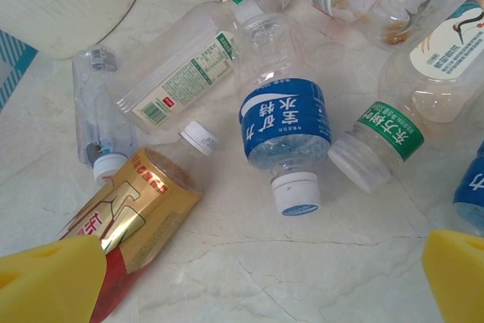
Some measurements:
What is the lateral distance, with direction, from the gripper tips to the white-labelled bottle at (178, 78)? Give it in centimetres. left: 7.4
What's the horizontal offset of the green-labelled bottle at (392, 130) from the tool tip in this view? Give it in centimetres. right: 7.9
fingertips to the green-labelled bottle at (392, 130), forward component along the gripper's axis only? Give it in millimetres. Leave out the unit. 104
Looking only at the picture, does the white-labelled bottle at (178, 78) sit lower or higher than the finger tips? higher
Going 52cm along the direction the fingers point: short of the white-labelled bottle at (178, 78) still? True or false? false
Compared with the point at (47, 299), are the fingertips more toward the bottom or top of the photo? top
